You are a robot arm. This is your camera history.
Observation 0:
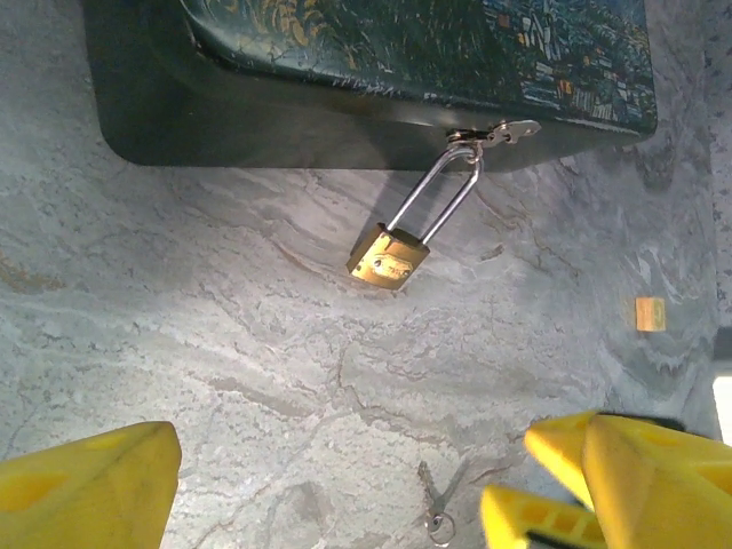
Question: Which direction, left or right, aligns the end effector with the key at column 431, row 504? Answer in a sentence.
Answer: Horizontally, the key at column 431, row 504 is offset from the gripper to the right.

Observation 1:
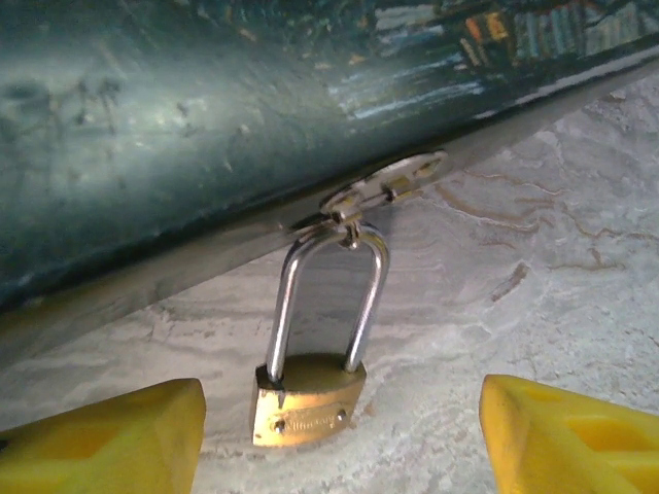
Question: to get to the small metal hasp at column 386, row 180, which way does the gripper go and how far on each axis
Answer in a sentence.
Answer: The move that takes the tool tip to the small metal hasp at column 386, row 180, in its own frame, is 0.007 metres to the right, 0.055 metres up and 0.010 metres back.

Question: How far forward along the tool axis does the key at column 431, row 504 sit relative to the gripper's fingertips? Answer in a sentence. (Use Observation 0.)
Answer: The remaining forward travel before the fingers are even with the key at column 431, row 504 is 0.090 metres.

